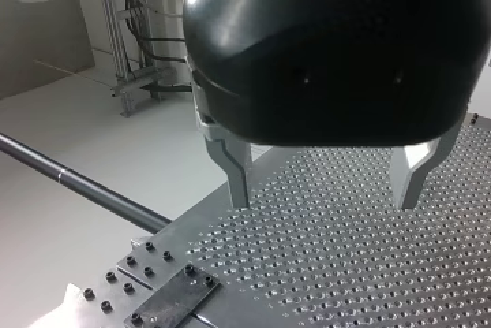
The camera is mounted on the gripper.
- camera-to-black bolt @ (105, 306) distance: 45.2 cm
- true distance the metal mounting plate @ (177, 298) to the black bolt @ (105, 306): 7.6 cm
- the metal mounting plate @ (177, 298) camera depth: 46.2 cm
